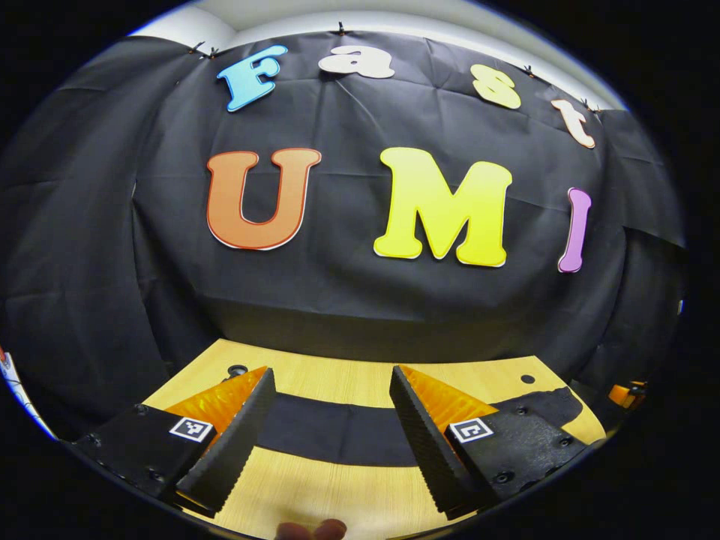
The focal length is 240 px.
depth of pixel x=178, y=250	0.54m.
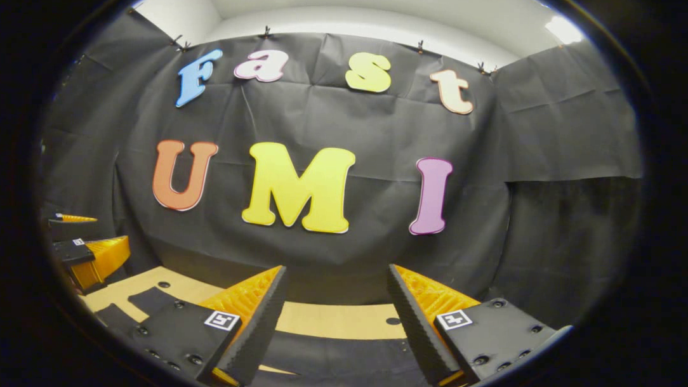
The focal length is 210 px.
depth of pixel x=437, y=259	0.69m.
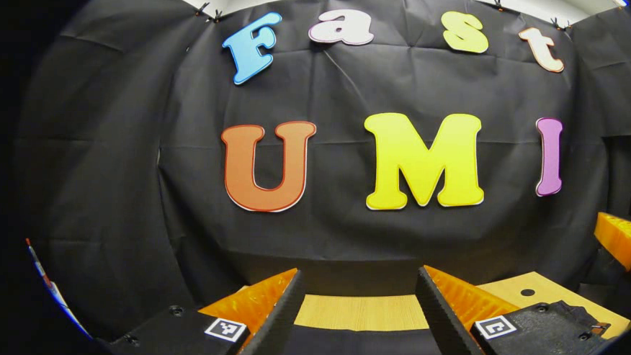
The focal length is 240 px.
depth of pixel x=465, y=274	0.56m.
